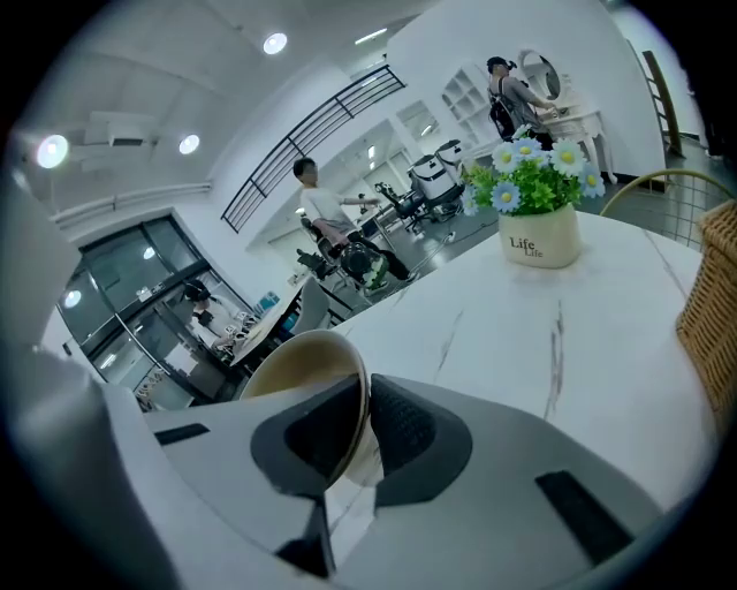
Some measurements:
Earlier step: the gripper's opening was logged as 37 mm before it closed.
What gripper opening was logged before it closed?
37 mm

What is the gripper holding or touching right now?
It is gripping the rim of a round, cream-coloured container that looks like a bowl or cup.

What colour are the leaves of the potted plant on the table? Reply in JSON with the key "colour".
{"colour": "green"}

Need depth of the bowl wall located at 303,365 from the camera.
14.2cm.

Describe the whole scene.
A gripper reaches over a white marble-patterned table that has a pot of daisy-like flowers and a woven basket on it. Behind it is a bright room with white walls, ceiling lights, a black railing and large dark-framed glass panels. A few people are busy around the room, including one near a round mirror.

